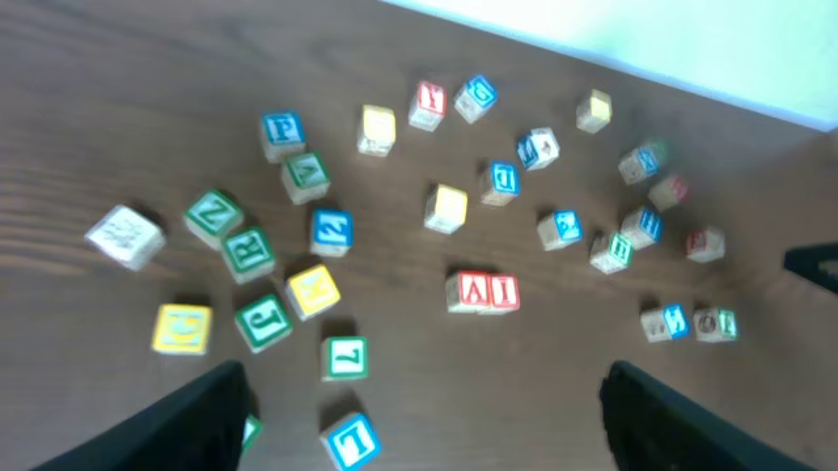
For this frame, decide whether the end effector is aligned with the cream fish block located at x=447, y=207 to within 0.04 m. (yes/no) no
By how much should the gripper move forward to bring its tips level with the cube located at x=123, y=236? 0.186 m
Compute the lateral displacement of the cube located at x=123, y=236 from the center of the fingertips. left: 0.203 m
Along the gripper's axis, how far is the cream fish block located at x=447, y=207 ahead of the jaws? 0.297 m
